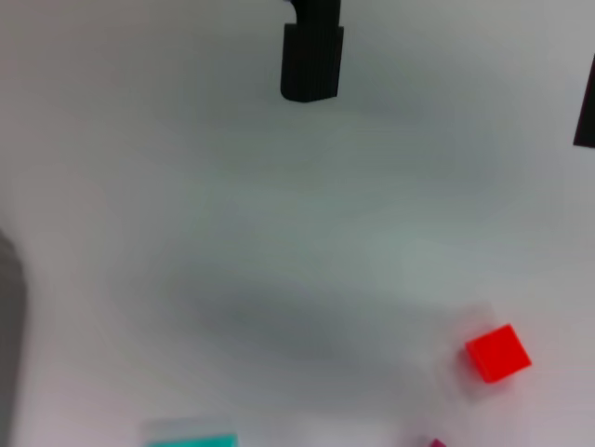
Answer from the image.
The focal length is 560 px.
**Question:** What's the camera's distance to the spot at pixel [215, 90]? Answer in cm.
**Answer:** 24.4 cm from the camera.

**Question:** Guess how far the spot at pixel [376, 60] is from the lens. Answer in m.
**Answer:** Looks like 0.245 m.

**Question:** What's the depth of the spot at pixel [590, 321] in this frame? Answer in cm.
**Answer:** About 21.2 cm.

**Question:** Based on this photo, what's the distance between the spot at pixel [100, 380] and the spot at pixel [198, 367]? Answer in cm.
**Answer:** approx 3.6 cm

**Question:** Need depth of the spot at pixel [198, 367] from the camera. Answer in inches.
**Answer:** Estimated at 8.3 in.

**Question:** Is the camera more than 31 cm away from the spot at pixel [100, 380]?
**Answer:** No.

